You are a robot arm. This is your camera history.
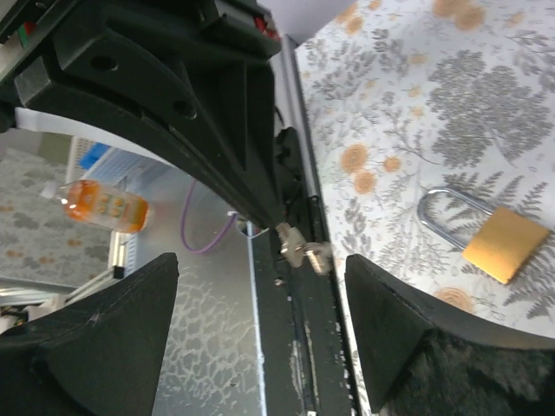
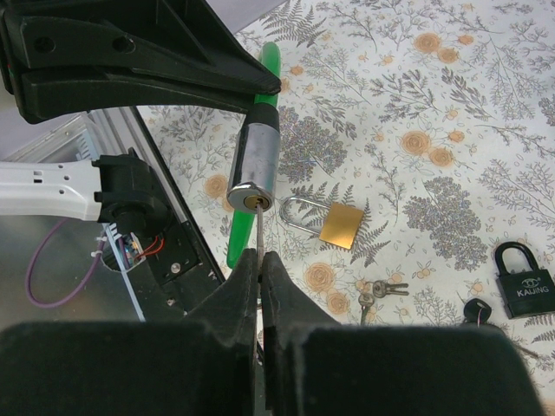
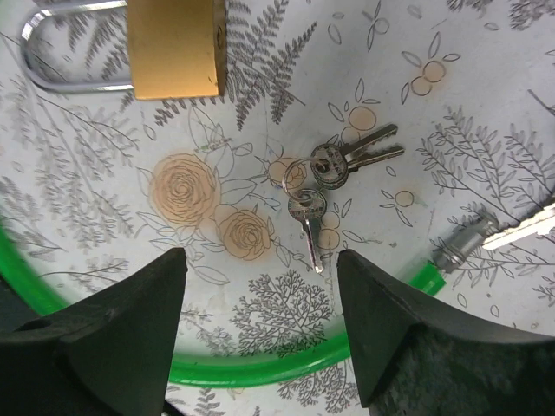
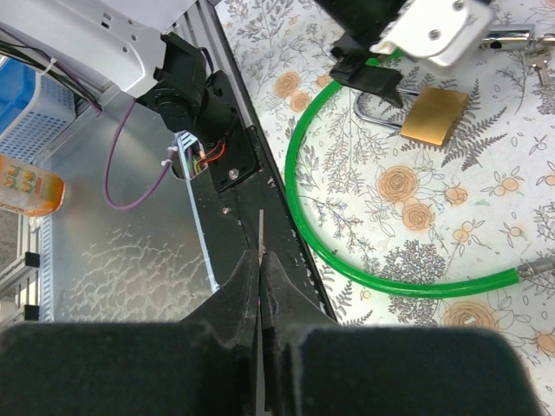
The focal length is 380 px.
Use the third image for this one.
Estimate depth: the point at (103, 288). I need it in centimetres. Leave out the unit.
21.9
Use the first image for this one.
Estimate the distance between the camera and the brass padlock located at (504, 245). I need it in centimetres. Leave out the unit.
32.8
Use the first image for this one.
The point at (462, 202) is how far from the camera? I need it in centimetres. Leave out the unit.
38.0
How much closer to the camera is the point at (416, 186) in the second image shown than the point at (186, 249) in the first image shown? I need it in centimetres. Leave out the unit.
14.9
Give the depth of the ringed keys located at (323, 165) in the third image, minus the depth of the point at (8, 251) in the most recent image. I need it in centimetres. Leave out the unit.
-177.4
